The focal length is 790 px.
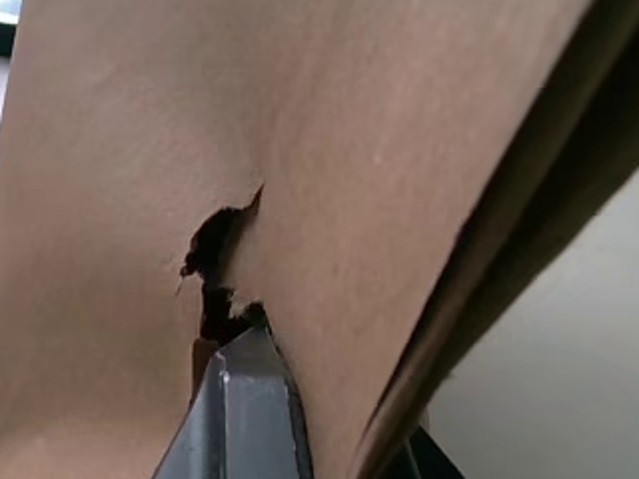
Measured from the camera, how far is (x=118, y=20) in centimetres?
13.3

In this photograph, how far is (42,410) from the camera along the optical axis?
136mm

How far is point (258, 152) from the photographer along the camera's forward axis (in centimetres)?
10.2

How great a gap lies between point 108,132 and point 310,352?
6.8 cm

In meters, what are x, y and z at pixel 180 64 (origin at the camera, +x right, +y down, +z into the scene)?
(-0.021, -0.026, 0.119)

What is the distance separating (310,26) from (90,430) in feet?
0.245

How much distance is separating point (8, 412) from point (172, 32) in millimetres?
77

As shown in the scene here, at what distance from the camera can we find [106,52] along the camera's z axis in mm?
135

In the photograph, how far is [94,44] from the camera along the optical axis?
0.452 feet

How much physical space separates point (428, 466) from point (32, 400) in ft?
0.302

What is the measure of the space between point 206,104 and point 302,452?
60mm

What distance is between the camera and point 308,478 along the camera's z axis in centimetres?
6.7

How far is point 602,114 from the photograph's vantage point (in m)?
0.070

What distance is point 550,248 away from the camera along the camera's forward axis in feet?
0.243

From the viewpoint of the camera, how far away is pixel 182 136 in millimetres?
116

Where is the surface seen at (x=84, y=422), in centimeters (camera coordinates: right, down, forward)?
(-4.0, 3.1, 12.8)

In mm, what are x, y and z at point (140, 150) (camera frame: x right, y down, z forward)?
(-28, -14, 122)
